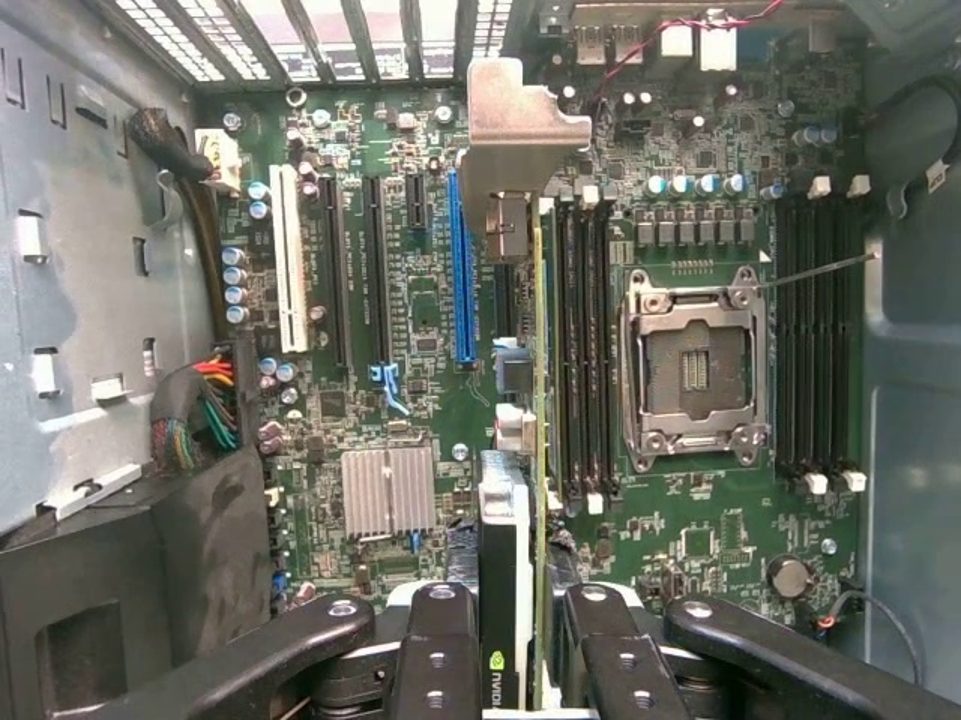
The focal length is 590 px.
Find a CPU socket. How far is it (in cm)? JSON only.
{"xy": [692, 341], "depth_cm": 29.8}
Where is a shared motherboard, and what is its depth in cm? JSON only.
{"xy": [701, 408], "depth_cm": 30.1}
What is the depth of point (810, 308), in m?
0.30
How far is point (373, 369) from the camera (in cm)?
27.9
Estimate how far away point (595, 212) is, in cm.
28.3
